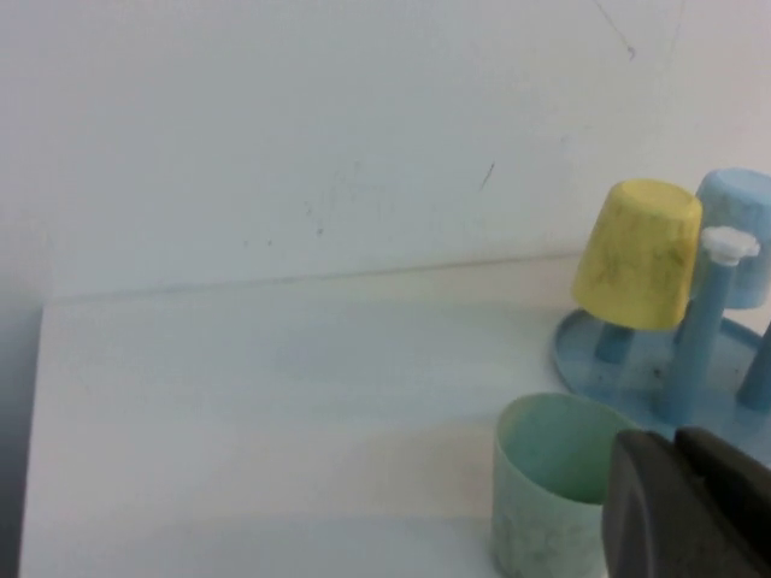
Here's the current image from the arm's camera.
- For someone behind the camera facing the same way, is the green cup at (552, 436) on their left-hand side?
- no
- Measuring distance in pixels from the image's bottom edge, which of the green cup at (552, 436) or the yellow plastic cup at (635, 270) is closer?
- the green cup
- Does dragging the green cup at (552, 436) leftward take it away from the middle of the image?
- no
